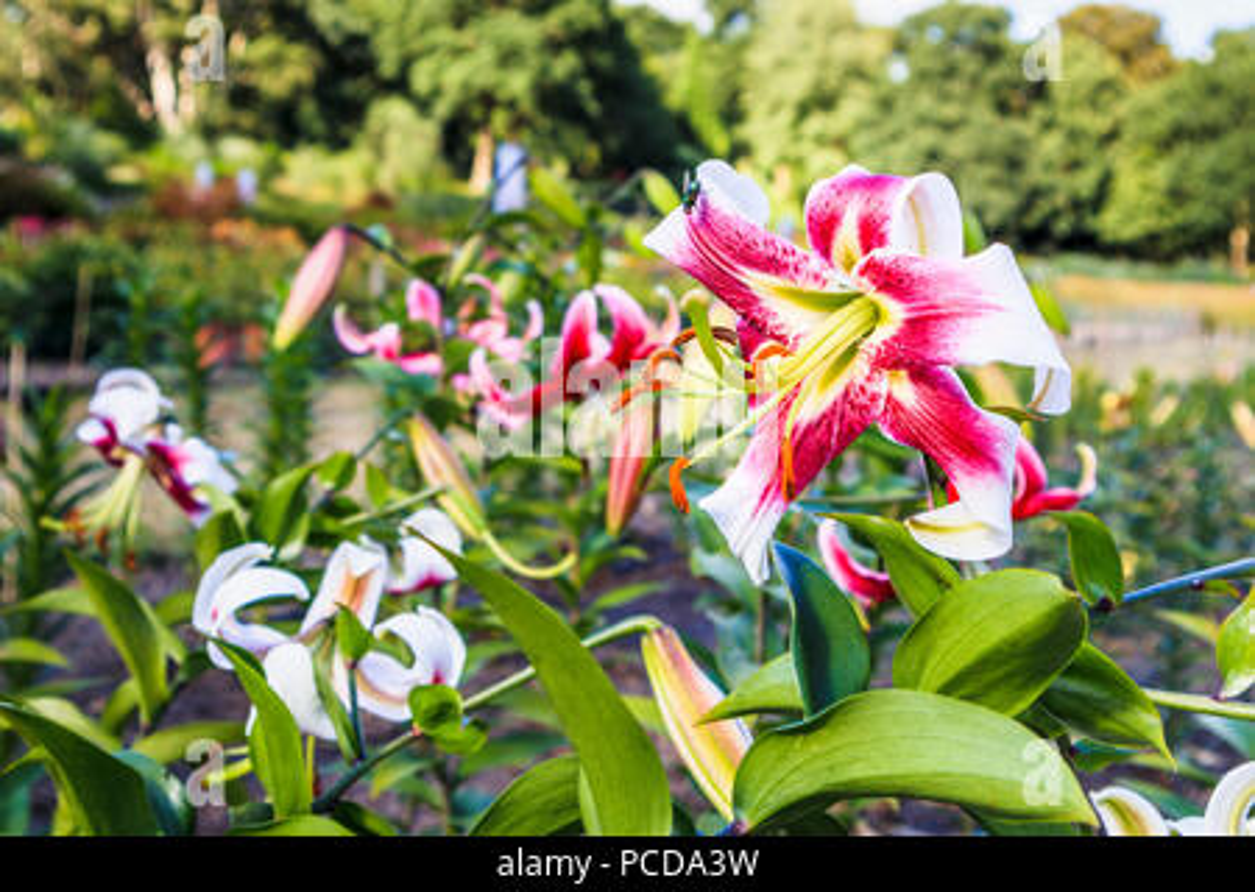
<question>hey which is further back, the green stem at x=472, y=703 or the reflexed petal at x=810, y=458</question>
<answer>green stem</answer>
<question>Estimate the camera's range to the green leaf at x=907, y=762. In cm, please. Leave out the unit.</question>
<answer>50</answer>
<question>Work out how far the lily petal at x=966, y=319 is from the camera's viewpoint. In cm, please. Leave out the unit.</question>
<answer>52</answer>
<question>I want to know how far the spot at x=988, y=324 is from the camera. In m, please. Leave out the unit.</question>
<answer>0.50</answer>
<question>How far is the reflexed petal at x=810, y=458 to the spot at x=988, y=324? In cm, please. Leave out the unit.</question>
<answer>10</answer>
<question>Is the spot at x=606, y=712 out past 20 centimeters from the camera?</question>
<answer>yes</answer>
